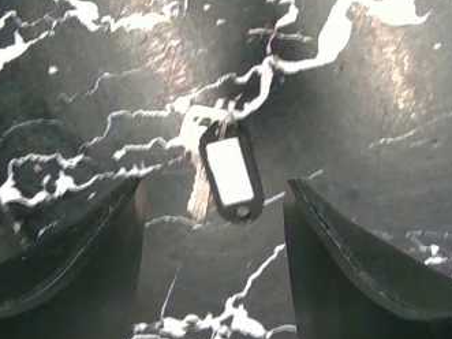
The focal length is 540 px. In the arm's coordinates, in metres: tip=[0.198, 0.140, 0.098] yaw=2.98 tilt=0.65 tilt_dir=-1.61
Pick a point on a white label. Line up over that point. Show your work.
White label: at (226, 159)
Going straight down, the gripper lands at: (235, 121)
Offset right in the image: about -0.004 m
Offset up in the image: about -0.016 m
Image right, in the arm's axes = (cos(yaw), sin(yaw)) = (cos(2.98), sin(2.98)) = (-0.987, 0.161)
Image up, in the arm's axes = (-sin(yaw), cos(yaw)) = (-0.161, -0.987)
Move = offset right * image right + offset up * image up = -0.004 * (-0.987, 0.161) + (-0.016) * (-0.161, -0.987) = (0.007, 0.015) m
Goal = tip + move = (0.198, 0.140) + (0.007, 0.015) = (0.205, 0.155) m
Length of the move = sqrt(0.007^2 + 0.015^2) = 0.017 m
Lined up already (within 0.02 m)? 0.017 < 0.02, so yes
